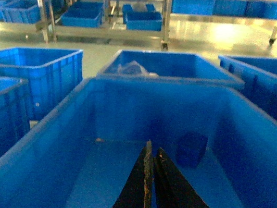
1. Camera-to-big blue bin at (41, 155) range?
24.0 centimetres.
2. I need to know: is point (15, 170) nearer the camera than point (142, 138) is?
Yes.
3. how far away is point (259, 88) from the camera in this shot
59.8 centimetres.
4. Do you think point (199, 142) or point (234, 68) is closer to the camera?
Point (199, 142).
